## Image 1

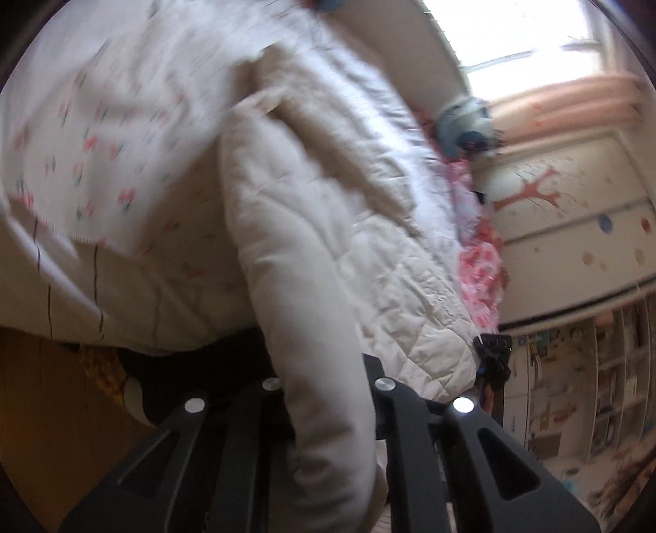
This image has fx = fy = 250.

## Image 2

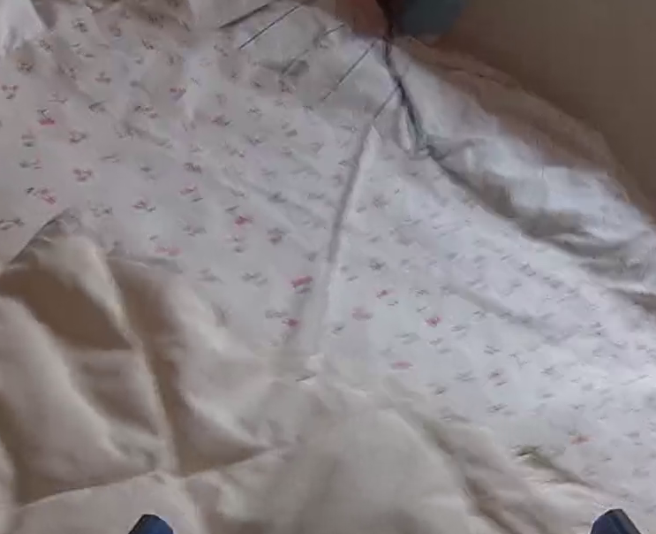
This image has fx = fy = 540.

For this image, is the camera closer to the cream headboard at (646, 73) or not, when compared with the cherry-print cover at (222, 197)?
No.
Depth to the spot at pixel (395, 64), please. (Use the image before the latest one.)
891 mm.
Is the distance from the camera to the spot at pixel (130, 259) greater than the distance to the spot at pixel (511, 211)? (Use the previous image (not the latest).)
No.
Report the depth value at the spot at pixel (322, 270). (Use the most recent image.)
364 mm.
